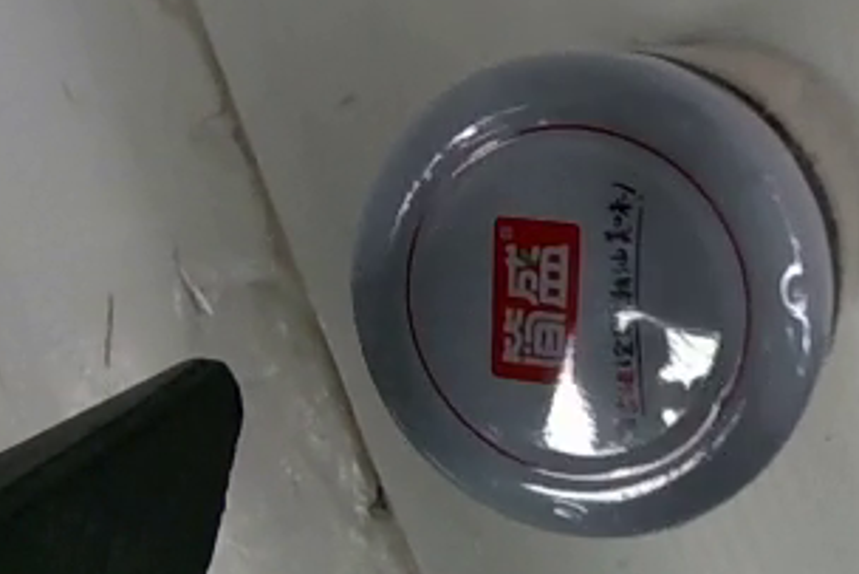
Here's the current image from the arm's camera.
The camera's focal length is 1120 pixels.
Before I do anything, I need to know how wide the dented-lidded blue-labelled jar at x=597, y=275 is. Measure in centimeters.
6.2 centimeters
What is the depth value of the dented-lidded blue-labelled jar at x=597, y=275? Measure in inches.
5.3 inches
